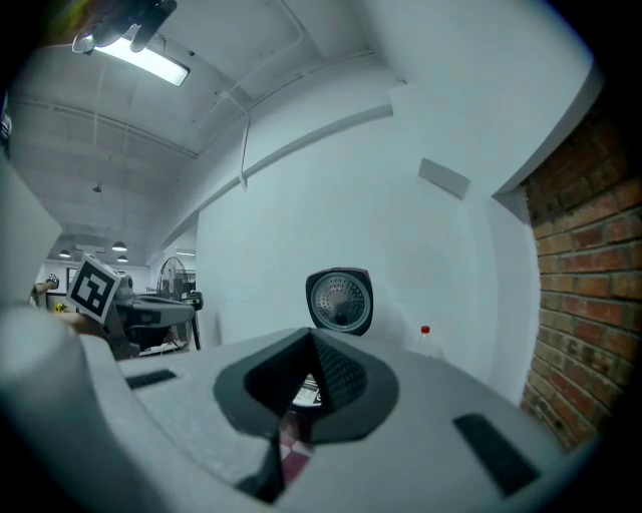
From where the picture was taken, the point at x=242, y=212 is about 1.184 m away.
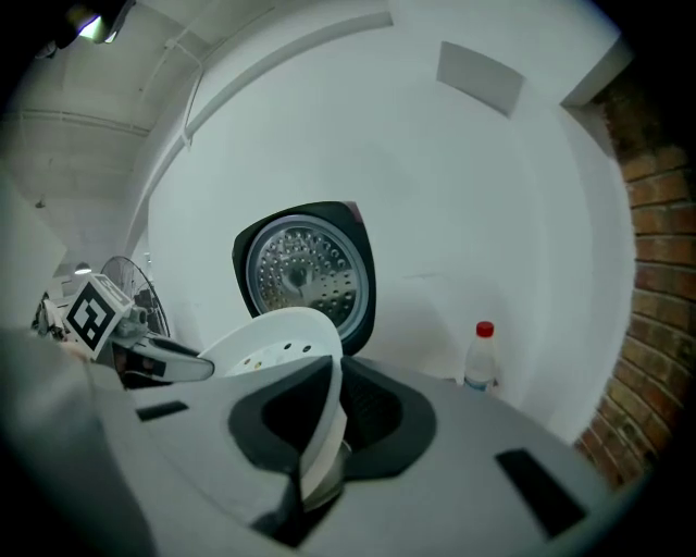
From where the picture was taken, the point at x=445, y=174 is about 0.321 m away.
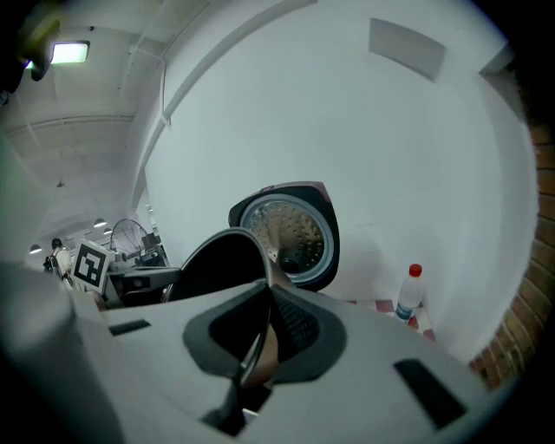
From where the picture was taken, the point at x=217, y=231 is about 0.705 m away.
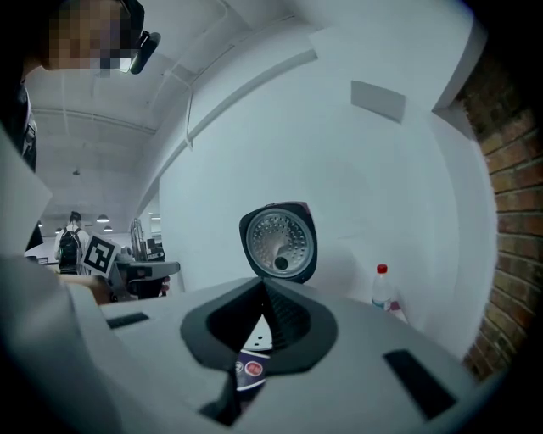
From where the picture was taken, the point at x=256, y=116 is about 0.670 m away.
